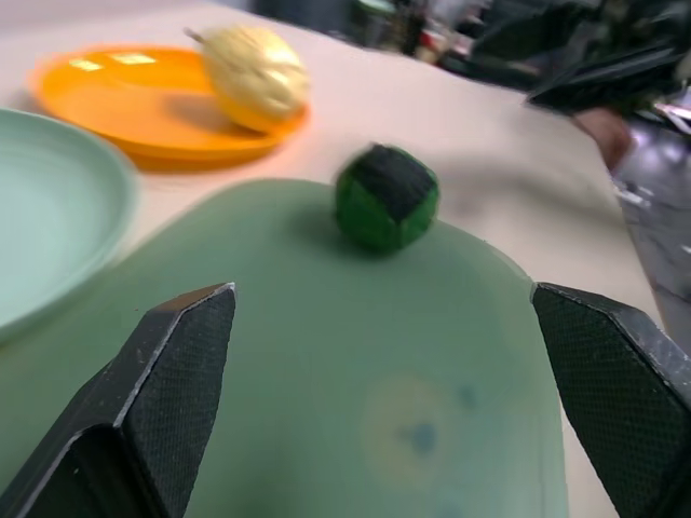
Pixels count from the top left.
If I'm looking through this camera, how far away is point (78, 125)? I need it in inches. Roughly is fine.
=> Roughly 10 inches.
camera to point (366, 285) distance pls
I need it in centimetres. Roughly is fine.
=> Roughly 23 centimetres.
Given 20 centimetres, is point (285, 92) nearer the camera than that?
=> No.
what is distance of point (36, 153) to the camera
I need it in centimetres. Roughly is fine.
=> Roughly 24 centimetres.
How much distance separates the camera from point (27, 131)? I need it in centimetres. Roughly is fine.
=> Roughly 25 centimetres.
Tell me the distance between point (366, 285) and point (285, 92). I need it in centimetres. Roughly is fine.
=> Roughly 17 centimetres.
